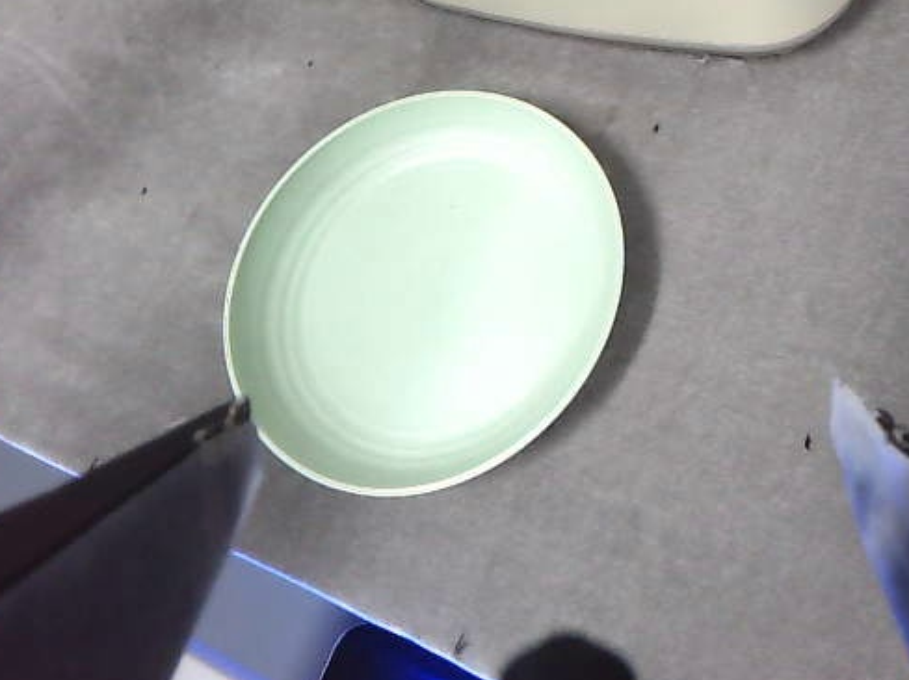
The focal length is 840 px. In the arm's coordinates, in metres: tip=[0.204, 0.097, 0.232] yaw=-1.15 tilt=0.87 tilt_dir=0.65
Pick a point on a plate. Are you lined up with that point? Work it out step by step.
Plate: at (424, 290)
Going straight down, the gripper lands at: (694, 579)
Gap right in the picture ≈ -0.118 m
Gap up in the picture ≈ 0.131 m
Picture right, in the arm's axes = (cos(yaw), sin(yaw)) = (cos(-1.15), sin(-1.15)) = (0.408, -0.913)
Picture up, in the arm's axes = (-sin(yaw), cos(yaw)) = (0.913, 0.408)
Move = gap right * picture right + gap up * picture up = -0.118 * (0.408, -0.913) + 0.131 * (0.913, 0.408) = (0.071, 0.161) m
Target = tip + move = (0.204, 0.097) + (0.071, 0.161) = (0.275, 0.258) m
Distance to move = sqrt(0.071^2 + 0.161^2) = 0.176 m
Lined up (within 0.02 m)? 0.176 >= 0.02, so no
